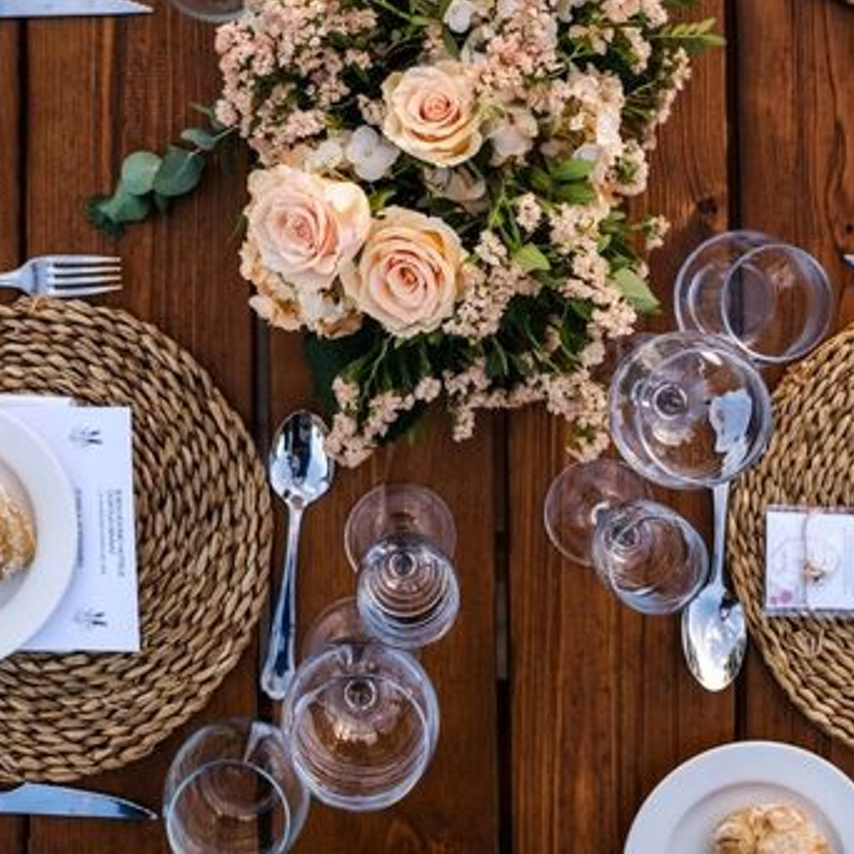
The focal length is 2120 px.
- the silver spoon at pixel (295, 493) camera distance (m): 1.3
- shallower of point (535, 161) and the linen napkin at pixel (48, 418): point (535, 161)
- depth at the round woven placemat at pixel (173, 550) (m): 1.3
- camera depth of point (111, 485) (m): 1.3
